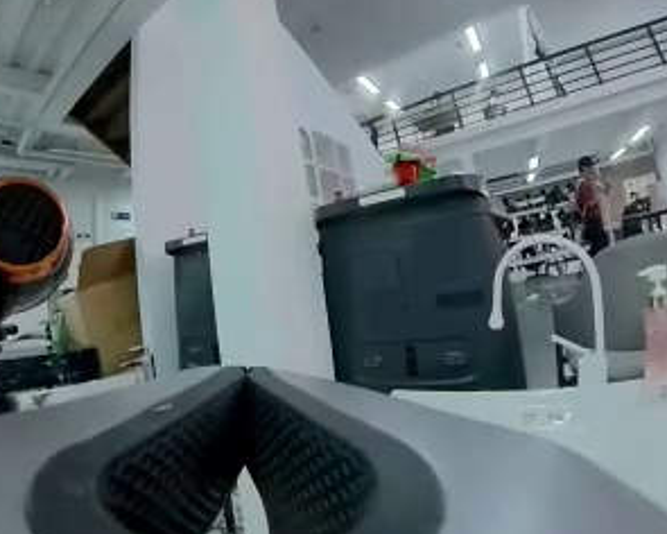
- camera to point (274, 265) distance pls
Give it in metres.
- Approx. 0.89m.
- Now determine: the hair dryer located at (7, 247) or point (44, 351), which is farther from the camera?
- Point (44, 351).
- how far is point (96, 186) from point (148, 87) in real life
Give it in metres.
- Approx. 2.79m.
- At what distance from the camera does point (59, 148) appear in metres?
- Approx. 2.90m.
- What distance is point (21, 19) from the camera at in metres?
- Approx. 1.26m.
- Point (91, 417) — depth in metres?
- Approx. 0.07m.
